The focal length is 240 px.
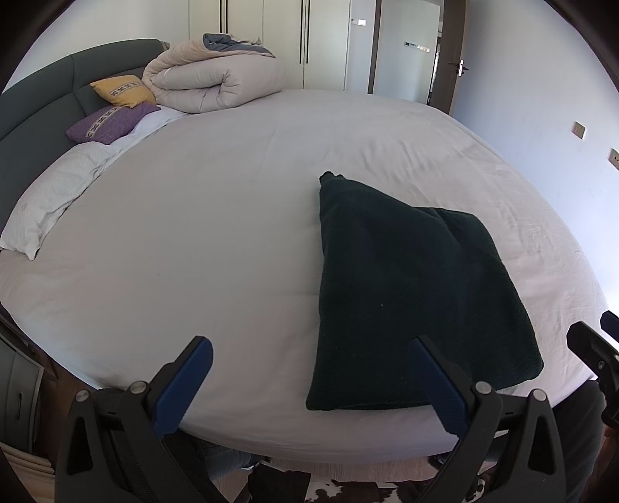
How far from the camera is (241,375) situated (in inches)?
6.68

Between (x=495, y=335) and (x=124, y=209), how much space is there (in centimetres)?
54.0

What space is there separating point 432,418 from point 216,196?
370mm

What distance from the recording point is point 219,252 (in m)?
0.252

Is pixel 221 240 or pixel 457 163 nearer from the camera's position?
pixel 221 240

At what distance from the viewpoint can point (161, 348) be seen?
0.175m

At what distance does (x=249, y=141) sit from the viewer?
0.465 meters

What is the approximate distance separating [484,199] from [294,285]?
1.327ft

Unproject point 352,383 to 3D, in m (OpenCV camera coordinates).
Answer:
(0.030, 0.081, 0.148)

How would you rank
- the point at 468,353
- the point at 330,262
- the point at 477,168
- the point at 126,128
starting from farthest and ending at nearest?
the point at 126,128 > the point at 477,168 > the point at 330,262 > the point at 468,353

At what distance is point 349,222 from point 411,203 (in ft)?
0.435

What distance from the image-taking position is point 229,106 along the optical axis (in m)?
0.788

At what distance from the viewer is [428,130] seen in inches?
23.69

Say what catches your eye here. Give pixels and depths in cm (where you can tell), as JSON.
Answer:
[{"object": "white bed", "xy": [194, 232], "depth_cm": 27.1}, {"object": "white pillow", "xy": [50, 201]}, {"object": "rolled beige duvet", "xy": [209, 77], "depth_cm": 71.4}, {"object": "yellow cushion", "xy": [123, 90]}, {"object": "dark headboard", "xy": [35, 93]}, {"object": "purple cushion", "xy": [108, 122]}]

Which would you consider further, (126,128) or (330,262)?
(126,128)

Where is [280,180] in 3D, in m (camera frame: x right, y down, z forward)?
(-0.045, -0.133, 0.349)

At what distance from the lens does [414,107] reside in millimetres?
869

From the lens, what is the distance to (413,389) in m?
0.143
